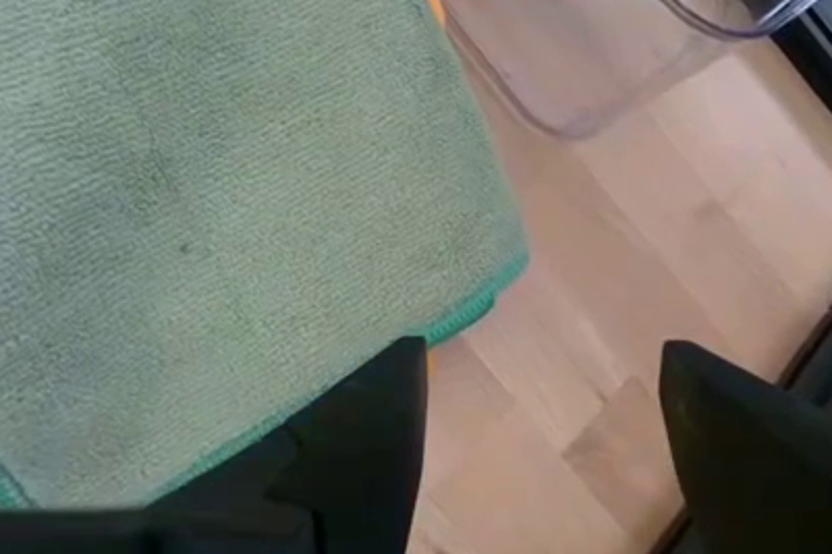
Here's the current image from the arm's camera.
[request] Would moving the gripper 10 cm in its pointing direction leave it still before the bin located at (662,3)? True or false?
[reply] True.
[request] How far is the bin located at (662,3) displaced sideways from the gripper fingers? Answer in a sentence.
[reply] Relative to the jaws, the side-to-side position of the bin located at (662,3) is 7.6 cm to the right.
